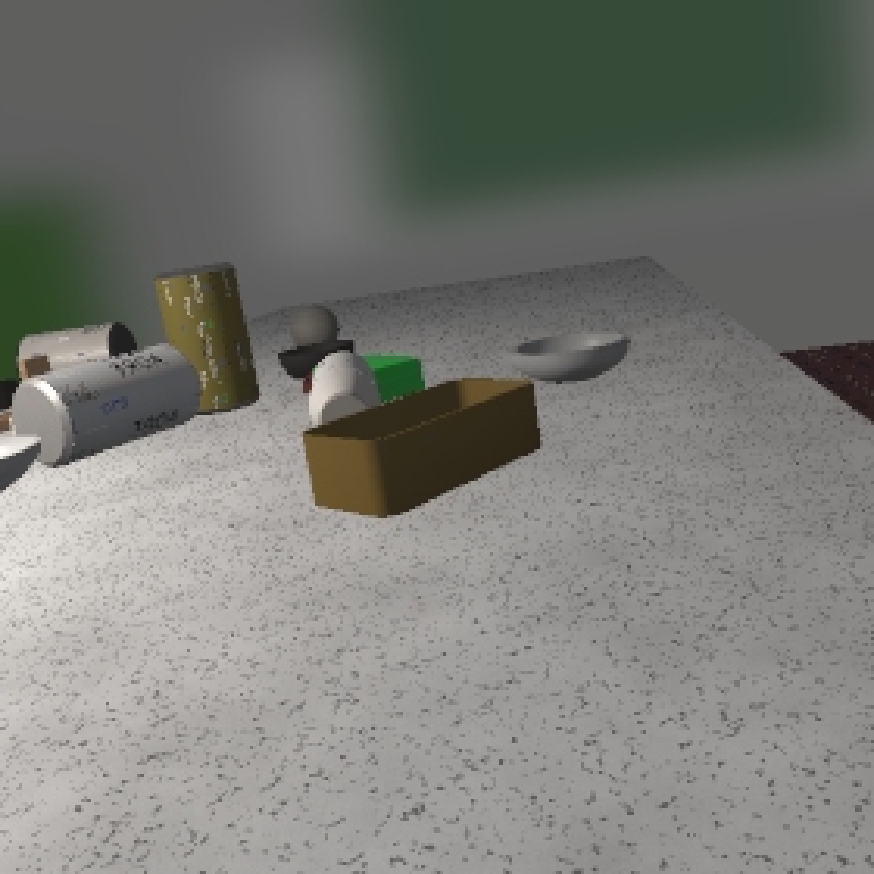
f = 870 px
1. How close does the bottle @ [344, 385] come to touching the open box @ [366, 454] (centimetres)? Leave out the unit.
3.5
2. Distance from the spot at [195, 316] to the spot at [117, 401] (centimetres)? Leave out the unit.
11.3
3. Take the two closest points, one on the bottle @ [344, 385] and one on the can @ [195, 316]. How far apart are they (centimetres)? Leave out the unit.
11.3
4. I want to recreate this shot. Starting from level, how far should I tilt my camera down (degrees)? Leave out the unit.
14
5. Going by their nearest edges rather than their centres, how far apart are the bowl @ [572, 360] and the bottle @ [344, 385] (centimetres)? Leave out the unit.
10.2
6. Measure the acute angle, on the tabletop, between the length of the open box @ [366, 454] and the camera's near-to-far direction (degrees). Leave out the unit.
47
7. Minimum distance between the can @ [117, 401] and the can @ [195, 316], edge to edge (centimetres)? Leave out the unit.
1.6
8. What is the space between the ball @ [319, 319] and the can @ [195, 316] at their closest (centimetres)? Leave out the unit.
20.9
